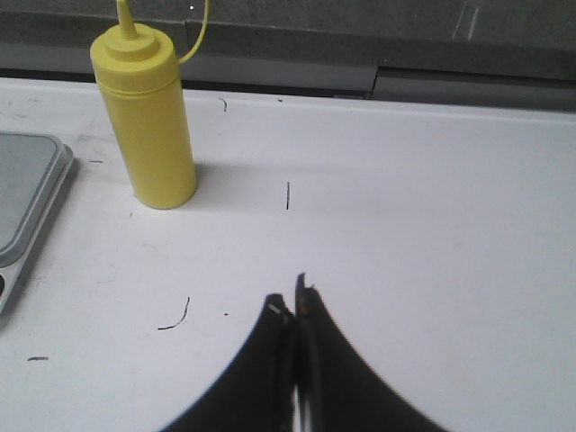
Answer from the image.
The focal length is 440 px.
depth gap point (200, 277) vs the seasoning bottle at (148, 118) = 2.1 in
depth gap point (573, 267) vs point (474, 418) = 3.5 in
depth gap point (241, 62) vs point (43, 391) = 8.1 in
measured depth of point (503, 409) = 13.4 in
